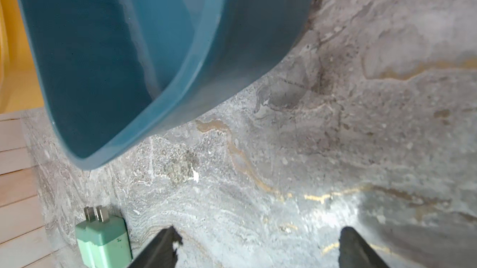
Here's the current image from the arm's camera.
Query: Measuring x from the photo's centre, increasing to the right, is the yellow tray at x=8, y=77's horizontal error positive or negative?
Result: negative
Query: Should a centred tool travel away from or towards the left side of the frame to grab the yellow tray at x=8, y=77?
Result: towards
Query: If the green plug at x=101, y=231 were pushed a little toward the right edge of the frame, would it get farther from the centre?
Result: no
